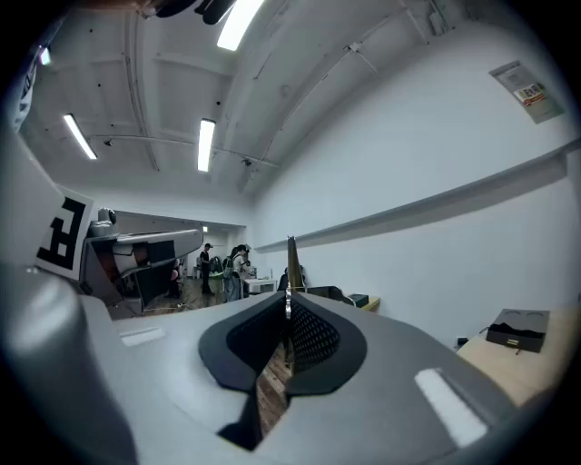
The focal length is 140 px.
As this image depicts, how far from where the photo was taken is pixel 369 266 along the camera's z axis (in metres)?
1.226

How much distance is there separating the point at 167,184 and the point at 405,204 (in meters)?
4.839

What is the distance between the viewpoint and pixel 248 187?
12.302 feet

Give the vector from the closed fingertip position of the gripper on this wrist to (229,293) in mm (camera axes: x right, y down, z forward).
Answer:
(-1137, 1149, 2192)

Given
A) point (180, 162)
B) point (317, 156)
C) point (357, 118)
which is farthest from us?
point (180, 162)

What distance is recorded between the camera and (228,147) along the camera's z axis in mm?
2411

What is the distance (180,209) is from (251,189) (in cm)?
207.5

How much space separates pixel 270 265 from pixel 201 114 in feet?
10.951

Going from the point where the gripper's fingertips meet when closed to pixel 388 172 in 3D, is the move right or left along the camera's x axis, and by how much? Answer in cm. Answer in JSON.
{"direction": "right", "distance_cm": 85.1}

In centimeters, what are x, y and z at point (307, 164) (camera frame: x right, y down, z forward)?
(25.9, -100.4, 201.0)

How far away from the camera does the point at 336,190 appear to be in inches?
58.43

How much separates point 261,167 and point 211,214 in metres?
1.896

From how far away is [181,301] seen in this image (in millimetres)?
2940

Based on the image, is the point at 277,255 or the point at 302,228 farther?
the point at 277,255

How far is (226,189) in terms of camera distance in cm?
380.1

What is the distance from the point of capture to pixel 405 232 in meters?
0.979

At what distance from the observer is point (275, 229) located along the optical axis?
105.86 inches

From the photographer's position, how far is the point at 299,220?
2.042 m

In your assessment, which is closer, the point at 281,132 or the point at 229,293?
the point at 281,132

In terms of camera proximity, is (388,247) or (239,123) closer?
(388,247)

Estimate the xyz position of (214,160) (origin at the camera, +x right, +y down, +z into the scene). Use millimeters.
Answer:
(-1726, -1573, 2700)

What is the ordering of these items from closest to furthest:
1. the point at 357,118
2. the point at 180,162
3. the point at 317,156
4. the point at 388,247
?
the point at 388,247 → the point at 357,118 → the point at 317,156 → the point at 180,162

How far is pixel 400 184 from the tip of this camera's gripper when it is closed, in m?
1.258

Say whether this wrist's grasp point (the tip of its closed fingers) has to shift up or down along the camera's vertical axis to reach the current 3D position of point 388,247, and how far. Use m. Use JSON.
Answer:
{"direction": "down", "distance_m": 0.113}

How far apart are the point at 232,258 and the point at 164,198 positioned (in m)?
2.633

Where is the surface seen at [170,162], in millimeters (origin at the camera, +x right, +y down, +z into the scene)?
(-3158, -1766, 2696)

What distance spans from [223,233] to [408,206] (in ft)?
20.137
